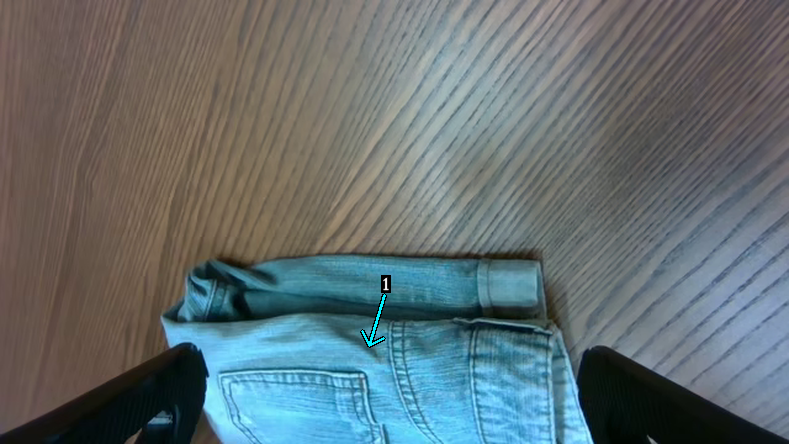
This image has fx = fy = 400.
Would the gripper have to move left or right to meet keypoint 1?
left
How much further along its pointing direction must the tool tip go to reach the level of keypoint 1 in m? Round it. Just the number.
0.12
